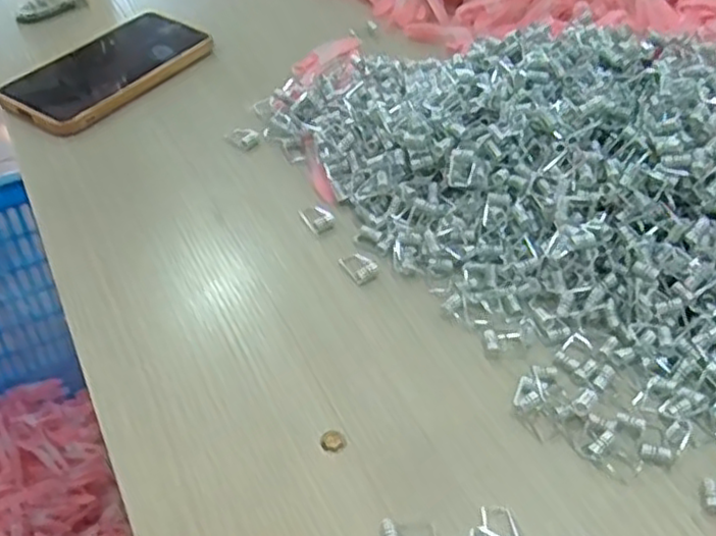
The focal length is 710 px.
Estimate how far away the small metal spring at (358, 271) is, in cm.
41.0
